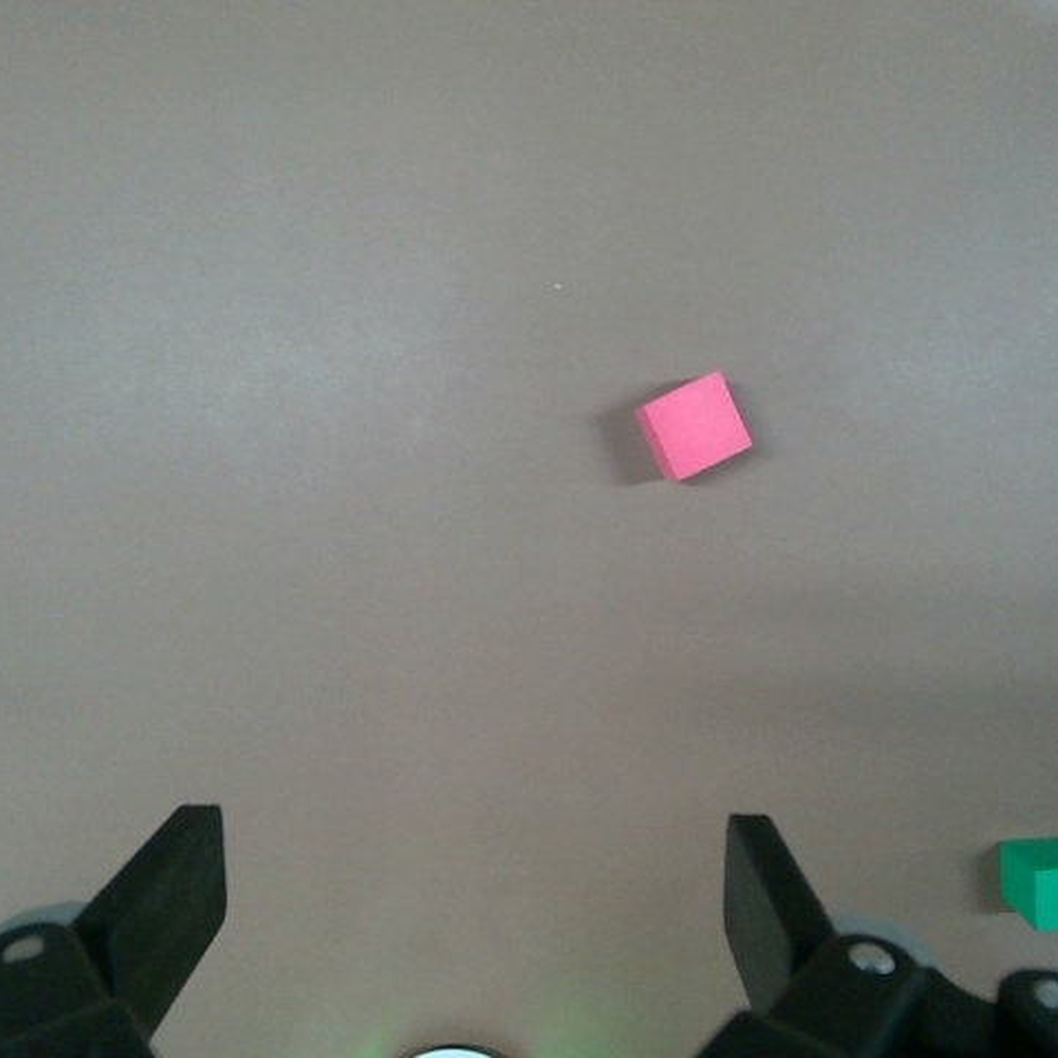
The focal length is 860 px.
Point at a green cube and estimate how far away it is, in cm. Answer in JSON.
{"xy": [1048, 880], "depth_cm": 64.9}
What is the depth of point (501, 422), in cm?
66.7
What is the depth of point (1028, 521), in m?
0.671
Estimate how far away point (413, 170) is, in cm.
64.9
